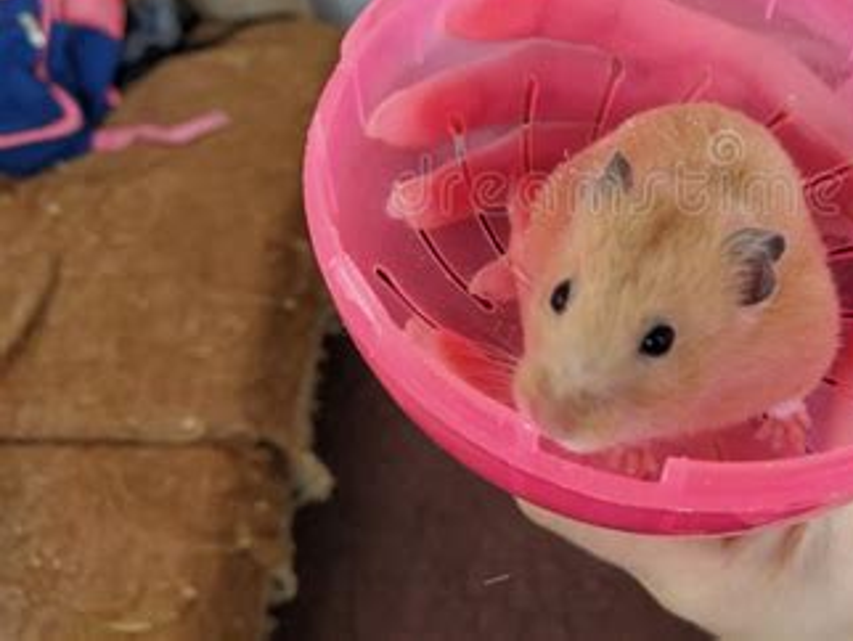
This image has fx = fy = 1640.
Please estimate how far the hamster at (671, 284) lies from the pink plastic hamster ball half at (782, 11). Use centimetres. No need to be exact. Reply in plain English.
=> The real-world distance between the hamster at (671, 284) and the pink plastic hamster ball half at (782, 11) is approximately 9 cm.
